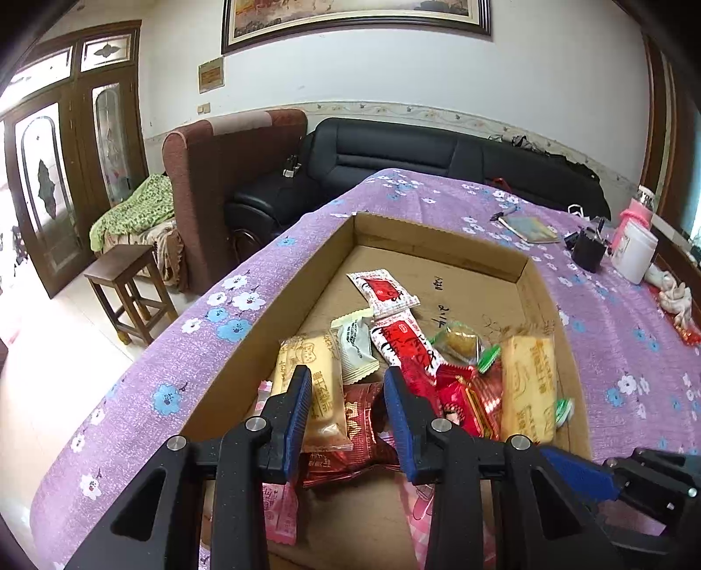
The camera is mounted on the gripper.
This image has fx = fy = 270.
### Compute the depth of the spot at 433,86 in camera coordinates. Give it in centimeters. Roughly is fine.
115

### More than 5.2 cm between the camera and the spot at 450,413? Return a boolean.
True

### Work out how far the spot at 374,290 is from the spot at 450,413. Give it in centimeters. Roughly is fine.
12

